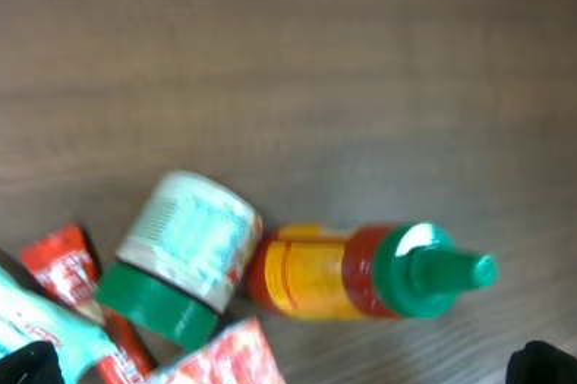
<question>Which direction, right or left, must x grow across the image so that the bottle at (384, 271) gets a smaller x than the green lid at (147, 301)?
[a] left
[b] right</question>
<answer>a</answer>
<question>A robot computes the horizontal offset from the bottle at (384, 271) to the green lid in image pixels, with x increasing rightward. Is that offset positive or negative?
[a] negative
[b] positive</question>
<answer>a</answer>
